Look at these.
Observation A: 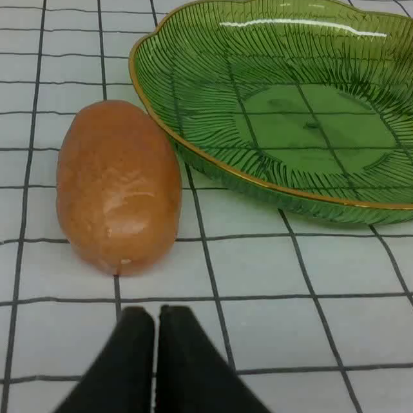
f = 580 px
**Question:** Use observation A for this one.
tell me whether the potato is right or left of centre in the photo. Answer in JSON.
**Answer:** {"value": "left"}

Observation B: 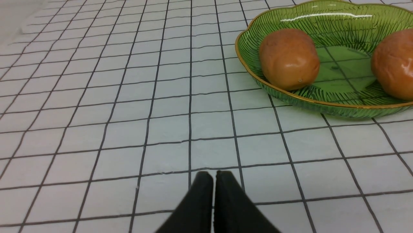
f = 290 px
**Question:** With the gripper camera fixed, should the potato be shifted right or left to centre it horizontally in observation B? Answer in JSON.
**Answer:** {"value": "left"}

